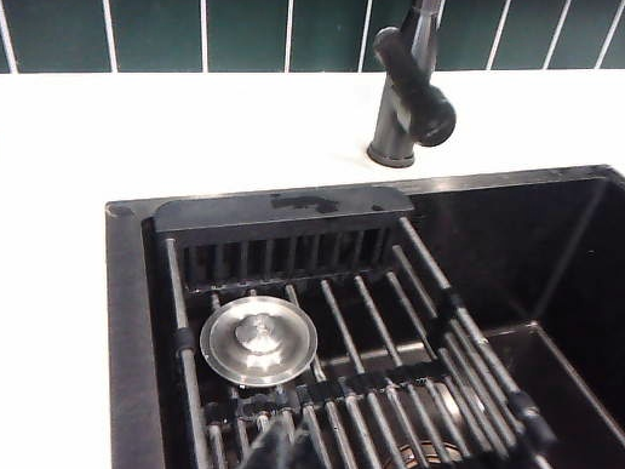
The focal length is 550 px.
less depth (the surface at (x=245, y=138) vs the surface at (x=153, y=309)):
The surface at (x=153, y=309).
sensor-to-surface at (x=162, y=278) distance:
40.5 centimeters.
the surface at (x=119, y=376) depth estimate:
31.2 centimeters.
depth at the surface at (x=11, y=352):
32.1 centimeters.
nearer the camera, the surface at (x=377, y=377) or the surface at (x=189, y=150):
The surface at (x=377, y=377).
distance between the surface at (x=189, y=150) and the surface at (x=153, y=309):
19.5 centimeters.
